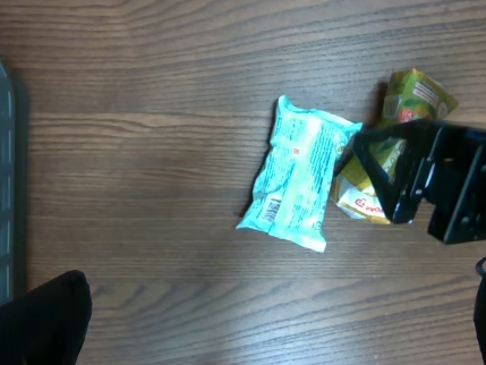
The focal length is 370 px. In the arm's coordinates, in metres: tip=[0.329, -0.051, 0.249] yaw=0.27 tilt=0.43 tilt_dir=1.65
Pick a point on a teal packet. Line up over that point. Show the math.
Teal packet: pixel (312, 136)
Where the gripper would land: (251, 190)
Gap right in the picture ≈ 0.052 m
Gap up in the picture ≈ 0.050 m
Picture right, in the arm's axes = (cos(yaw), sin(yaw)) = (cos(0.27), sin(0.27)) = (0.964, 0.267)
Picture up, in the arm's axes = (-sin(yaw), cos(yaw)) = (-0.267, 0.964)
Move = gap right · picture right + gap up · picture up = 0.052 · (0.964, 0.267) + 0.050 · (-0.267, 0.964) = (0.037, 0.062) m
New position = tip + move = (0.329, -0.051) + (0.037, 0.062) = (0.366, 0.011) m
Distance to move = √(0.037² + 0.062²) = 0.072 m
Lined up already (within 0.02 m)? 0.072 ≥ 0.02, so no
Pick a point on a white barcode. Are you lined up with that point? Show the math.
White barcode: pixel (273, 205)
Where the gripper would land: (251, 190)
Gap right in the picture ≈ 0.019 m
Gap up in the picture ≈ -0.013 m
Picture right, in the arm's axes = (cos(yaw), sin(yaw)) = (cos(0.27), sin(0.27)) = (0.964, 0.267)
Picture up, in the arm's axes = (-sin(yaw), cos(yaw)) = (-0.267, 0.964)
Move = gap right · picture right + gap up · picture up = 0.019 · (0.964, 0.267) + (-0.013) · (-0.267, 0.964) = (0.022, -0.007) m
New position = tip + move = (0.329, -0.051) + (0.022, -0.007) = (0.351, -0.058) m
Distance to move = √(0.022² + (-0.007)²) = 0.023 m
Lined up (within 0.02 m)? 0.023 ≥ 0.02, so no
